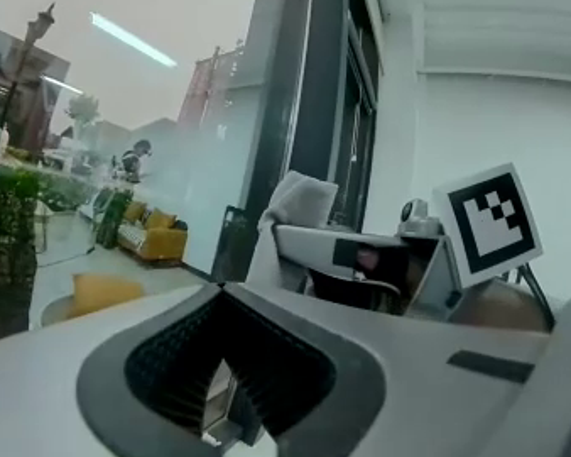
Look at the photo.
farthest of the spot at pixel (429,53) and the spot at pixel (215,264)	The spot at pixel (429,53)
camera depth of the spot at pixel (321,61)	68 centimeters
the spot at pixel (384,46) vs the spot at pixel (237,19) depth delta	83 centimeters
Euclidean the spot at pixel (384,46)–the spot at pixel (237,19)	130 centimeters
the spot at pixel (406,121) depth value	150 centimeters
sensor-to-spot at pixel (409,124) distance	149 centimeters
